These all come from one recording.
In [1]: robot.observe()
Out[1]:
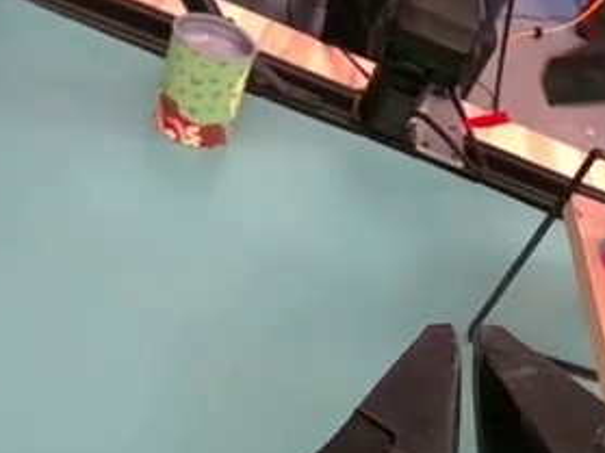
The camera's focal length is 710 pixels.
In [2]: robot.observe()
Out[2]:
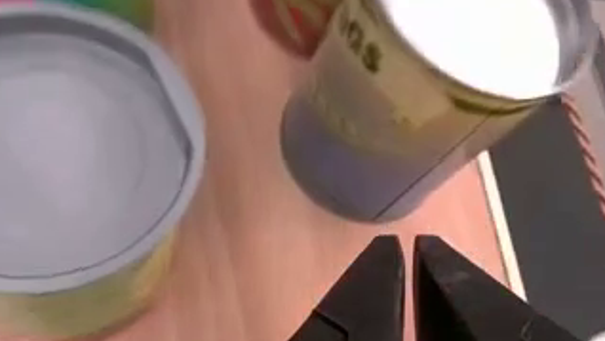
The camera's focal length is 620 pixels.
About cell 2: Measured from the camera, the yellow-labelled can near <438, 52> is 14.8 cm away.
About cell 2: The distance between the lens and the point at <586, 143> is 155.5 cm.
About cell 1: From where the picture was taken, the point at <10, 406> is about 38.0 cm away.
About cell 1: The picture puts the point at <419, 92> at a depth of 64.5 cm.
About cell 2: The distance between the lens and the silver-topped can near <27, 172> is 13.3 cm.
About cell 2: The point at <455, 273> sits 8.7 cm from the camera.
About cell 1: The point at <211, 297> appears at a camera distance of 47.5 cm.
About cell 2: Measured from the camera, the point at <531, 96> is 15.0 cm away.
